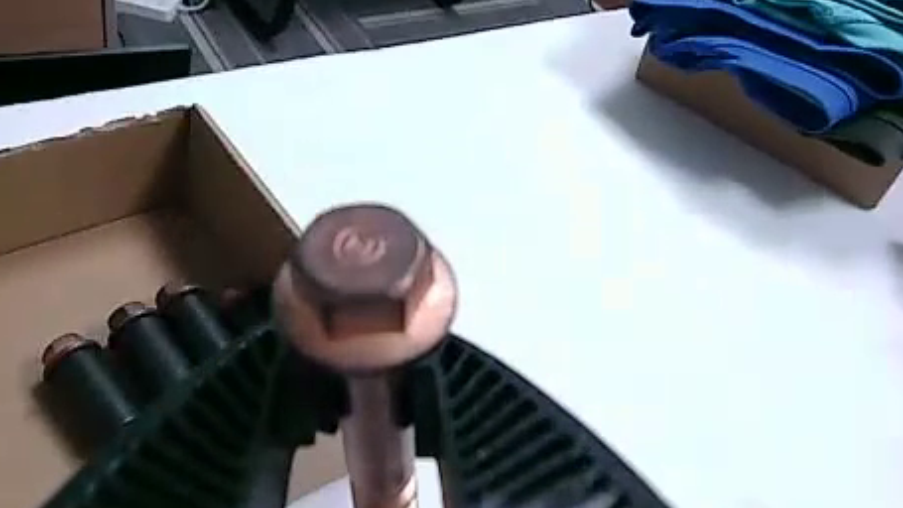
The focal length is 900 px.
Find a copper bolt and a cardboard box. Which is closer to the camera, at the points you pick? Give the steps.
Copper bolt: at (364, 290), depth ≈ 10.8 cm
Cardboard box: at (713, 94), depth ≈ 48.0 cm
Depths: 10.8 < 48.0
Closer to the camera: copper bolt
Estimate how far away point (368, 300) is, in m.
0.108
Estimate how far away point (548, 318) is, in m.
0.368
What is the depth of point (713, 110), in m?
0.485
